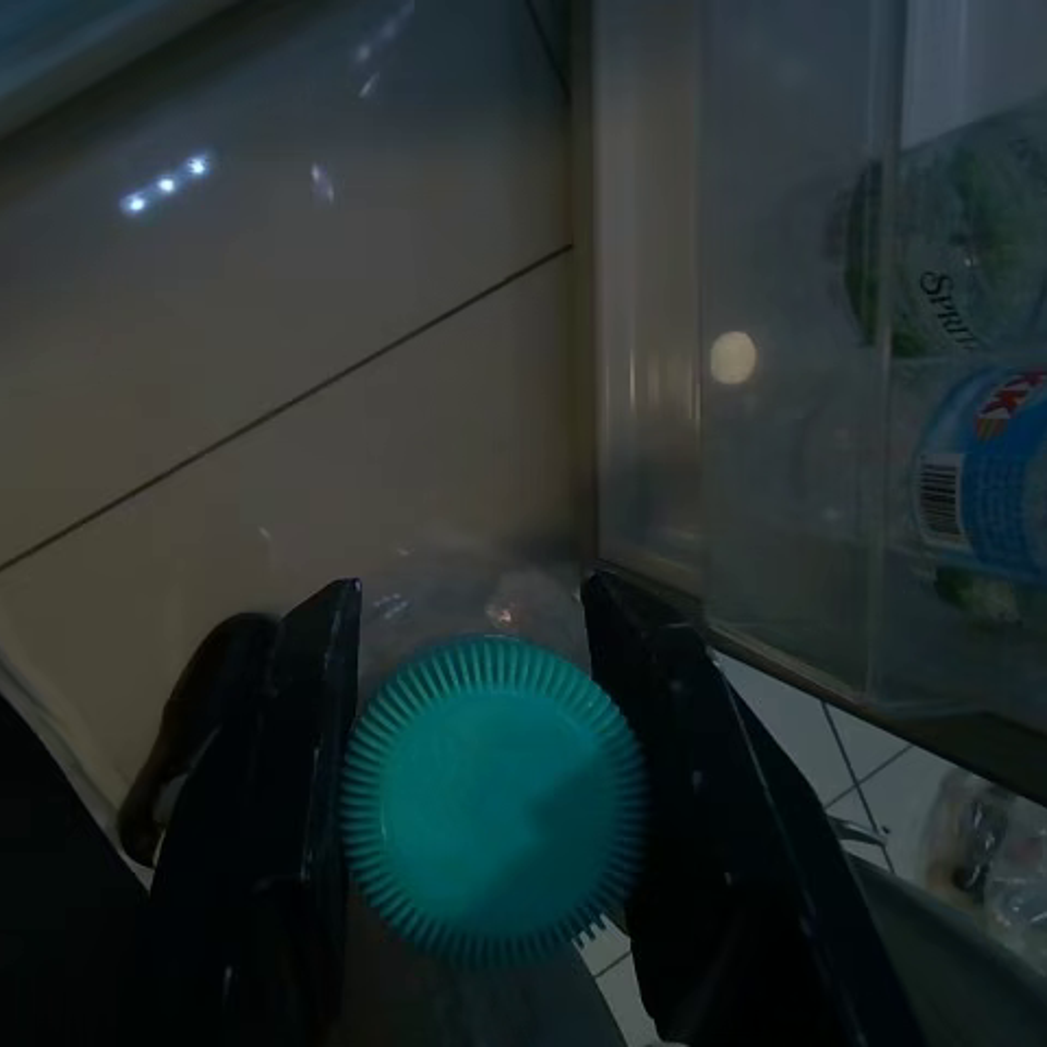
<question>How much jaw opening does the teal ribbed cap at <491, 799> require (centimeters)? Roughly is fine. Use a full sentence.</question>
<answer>The width across the teal ribbed cap at <491, 799> works out to 3 cm.</answer>
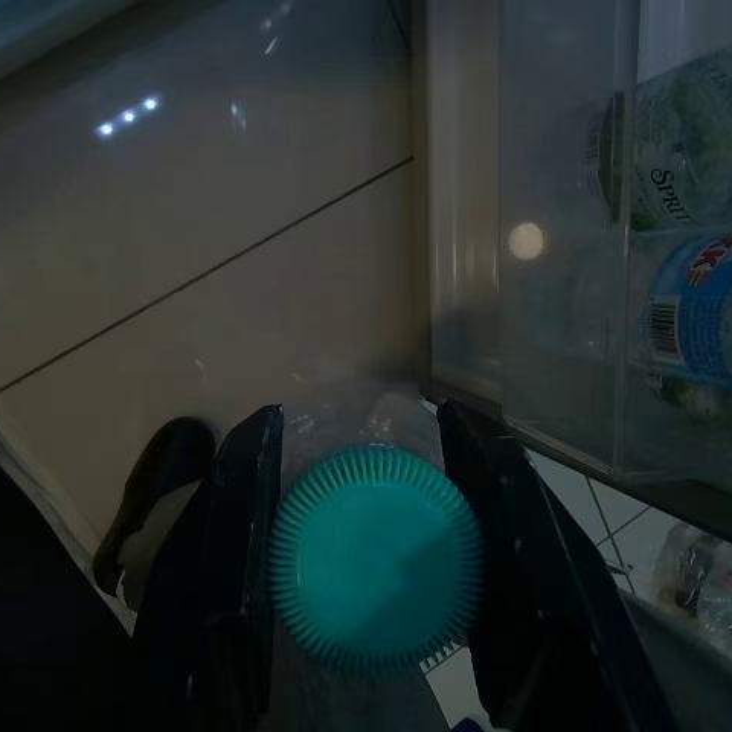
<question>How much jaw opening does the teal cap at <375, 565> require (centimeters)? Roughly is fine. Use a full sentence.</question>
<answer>The width across the teal cap at <375, 565> works out to 3 cm.</answer>
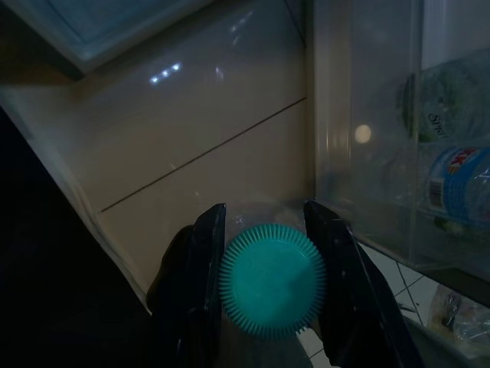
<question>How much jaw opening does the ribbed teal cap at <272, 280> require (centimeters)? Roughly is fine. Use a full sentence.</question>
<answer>The width across the ribbed teal cap at <272, 280> works out to 3 cm.</answer>
